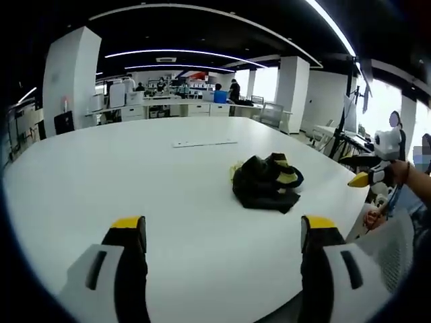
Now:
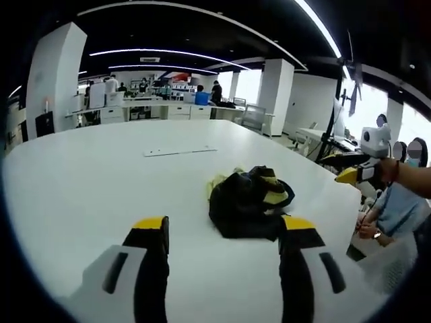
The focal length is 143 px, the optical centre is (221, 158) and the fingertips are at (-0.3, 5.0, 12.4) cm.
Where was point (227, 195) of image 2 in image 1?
[247, 174]
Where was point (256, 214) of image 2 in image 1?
[271, 191]
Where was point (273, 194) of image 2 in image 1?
[285, 175]
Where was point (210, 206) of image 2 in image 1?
[233, 184]
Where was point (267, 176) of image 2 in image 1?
[279, 160]
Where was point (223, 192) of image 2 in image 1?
[244, 172]
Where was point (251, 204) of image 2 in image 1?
[266, 182]
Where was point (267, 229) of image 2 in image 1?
[280, 204]
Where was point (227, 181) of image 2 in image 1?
[247, 163]
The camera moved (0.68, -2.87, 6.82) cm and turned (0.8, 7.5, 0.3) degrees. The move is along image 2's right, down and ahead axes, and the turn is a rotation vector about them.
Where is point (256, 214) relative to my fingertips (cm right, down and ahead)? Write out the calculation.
Match in image 1: (271, 191)
Lens distortion: too large to triangulate
Depth ≈ 25.5 cm
Right of the camera ≈ 6.6 cm
Down from the camera ≈ 10.9 cm
From the fingertips = (right, down, depth) − fingertips = (6.6, 10.9, 25.5) − (-0.3, 5.0, 12.4) = (6.9, 5.9, 13.1) cm
Would the fingertips close on that exact spot? no
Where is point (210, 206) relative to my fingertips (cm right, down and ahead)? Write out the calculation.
Match in image 1: (233, 184)
Lens distortion: too large to triangulate
Depth ≈ 26.5 cm
Right of the camera ≈ -2.2 cm
Down from the camera ≈ 9.4 cm
From the fingertips = (right, down, depth) − fingertips = (-2.2, 9.4, 26.5) − (-0.3, 5.0, 12.4) = (-1.9, 4.4, 14.1) cm
Would the fingertips close on that exact spot? no
